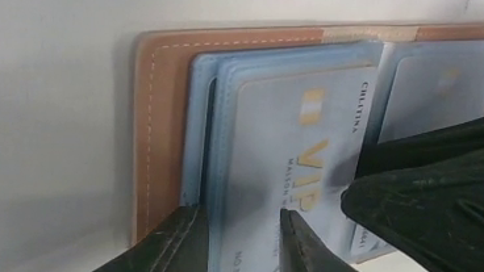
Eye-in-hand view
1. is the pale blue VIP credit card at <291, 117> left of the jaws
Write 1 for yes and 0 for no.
0
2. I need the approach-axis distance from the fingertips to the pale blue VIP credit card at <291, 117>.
25 millimetres along the approach axis.
